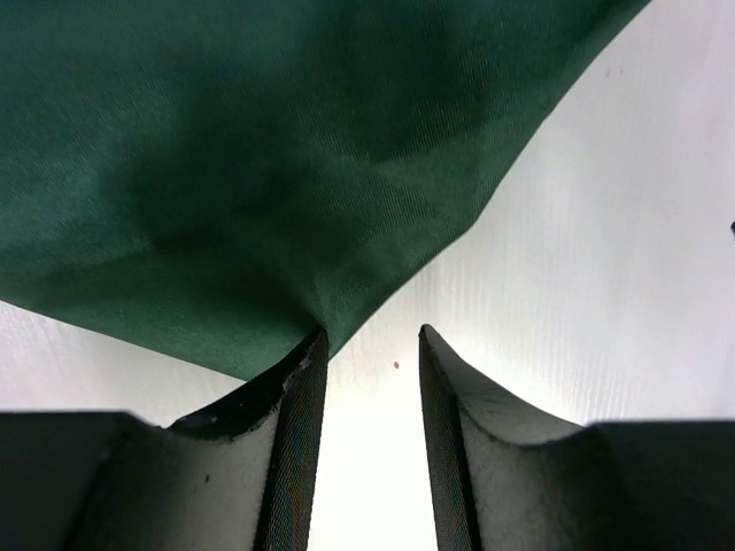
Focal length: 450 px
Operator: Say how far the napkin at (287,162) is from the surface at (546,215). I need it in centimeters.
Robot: 11.9 cm.
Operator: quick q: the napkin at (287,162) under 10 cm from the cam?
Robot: No.
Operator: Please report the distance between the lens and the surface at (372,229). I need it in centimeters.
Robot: 14.9 cm.
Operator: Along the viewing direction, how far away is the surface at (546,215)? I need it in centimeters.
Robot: 19.6 cm.
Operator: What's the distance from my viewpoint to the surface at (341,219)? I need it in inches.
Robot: 5.6 in.
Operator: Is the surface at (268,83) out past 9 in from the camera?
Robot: No.
